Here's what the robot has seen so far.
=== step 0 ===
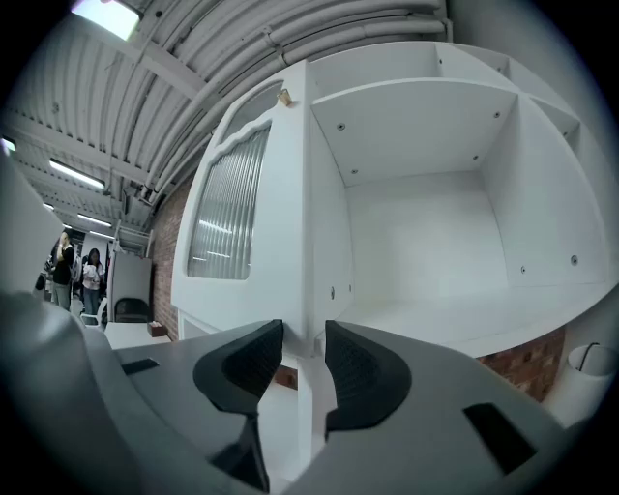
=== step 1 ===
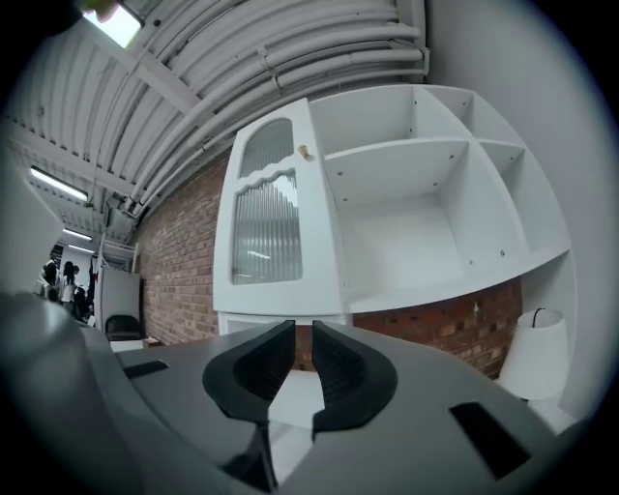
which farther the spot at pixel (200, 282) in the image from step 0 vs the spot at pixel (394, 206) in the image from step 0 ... The spot at pixel (394, 206) in the image from step 0.
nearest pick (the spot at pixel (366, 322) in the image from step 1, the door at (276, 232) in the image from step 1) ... The door at (276, 232) in the image from step 1.
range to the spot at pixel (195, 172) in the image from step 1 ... 124 cm.
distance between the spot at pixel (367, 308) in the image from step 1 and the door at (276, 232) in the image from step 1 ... 22 cm.
